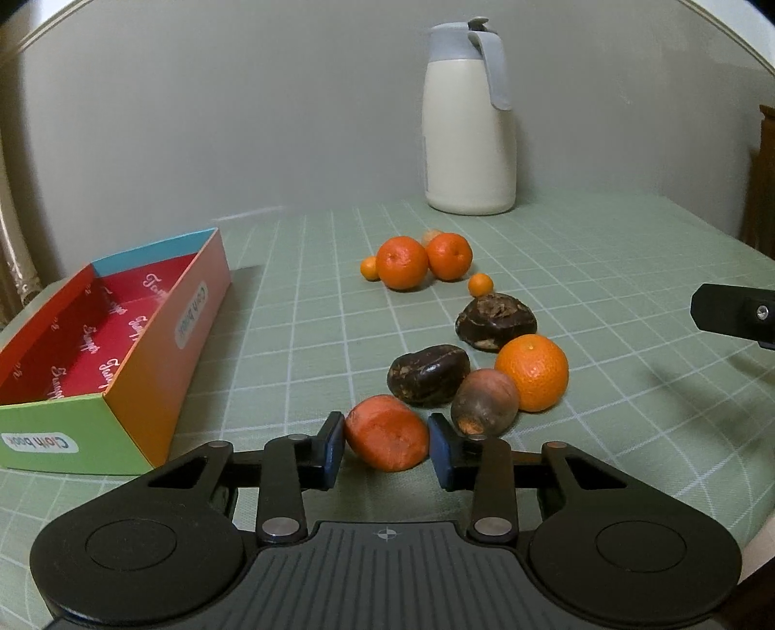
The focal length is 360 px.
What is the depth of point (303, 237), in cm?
43.9
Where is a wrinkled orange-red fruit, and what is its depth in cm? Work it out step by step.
Location: (386, 439)
Edge pixels: (363, 459), (411, 410)
Size in the image = √((411 - 363)² + (459 - 410)²) = 69 px
Actual size ≈ 3.0 cm
Depth = focal length × actual size / size in the image = 360 × 3.0 / 69 = 15.7 cm
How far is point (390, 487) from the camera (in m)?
0.149
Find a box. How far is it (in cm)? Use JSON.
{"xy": [160, 369], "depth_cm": 17.8}
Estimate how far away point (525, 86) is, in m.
0.475
